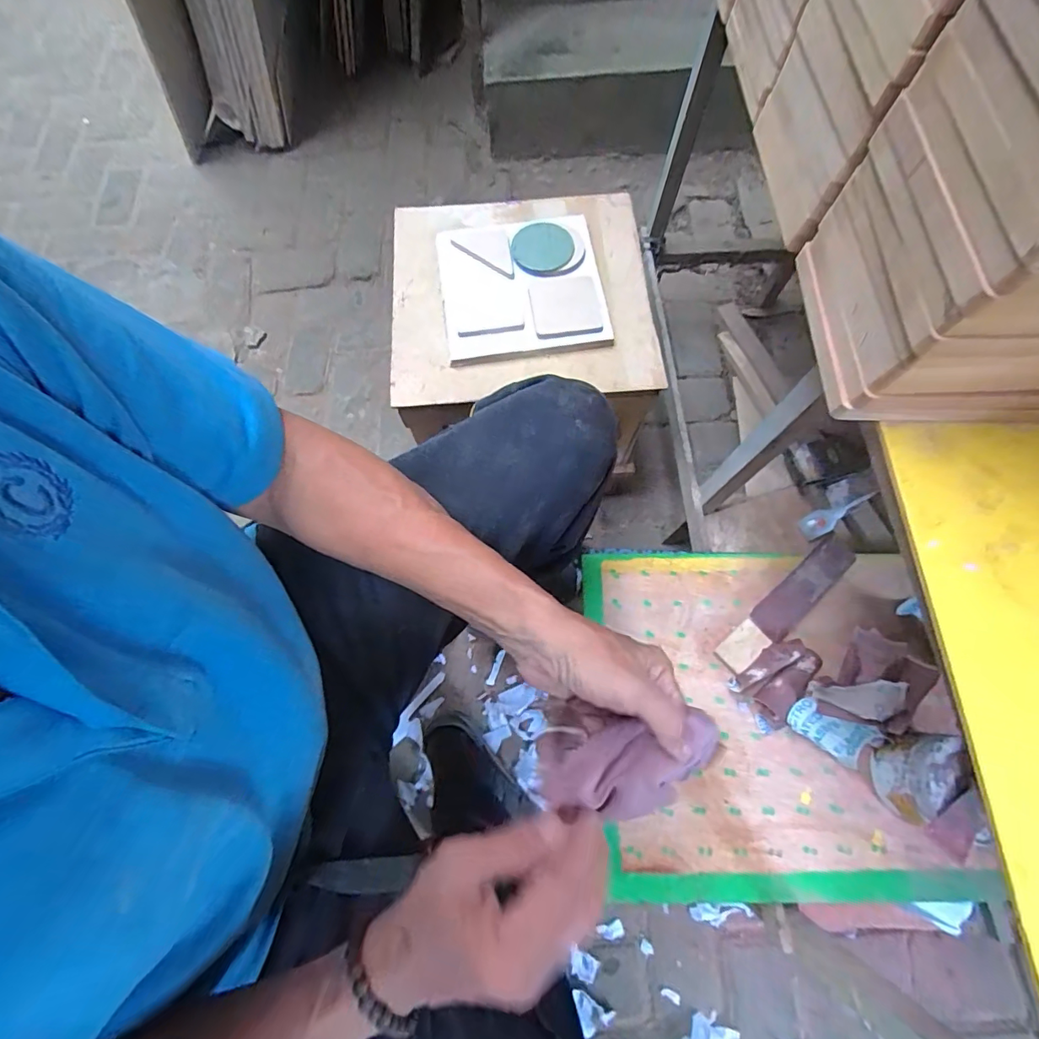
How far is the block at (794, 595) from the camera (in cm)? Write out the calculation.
Opposite edges: (847, 544), (727, 666)
Actual span: about 22.8 cm
Apparent span = sqrt((847 - 727)^2 + (666 - 544)^2) = 171 px
Focal length: about 490 px
Distance from the camera = focal length * actual span / apparent span = 490 * 22.8 / 171 = 65.3 cm
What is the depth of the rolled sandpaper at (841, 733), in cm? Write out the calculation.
Opposite edges: (795, 702), (865, 750)
Actual span: about 10.2 cm
Apparent span = sqrt((865 - 795)^2 + (750 - 702)^2) = 85 px
Distance from the camera = focal length * actual span / apparent span = 490 * 10.2 / 85 = 58.8 cm
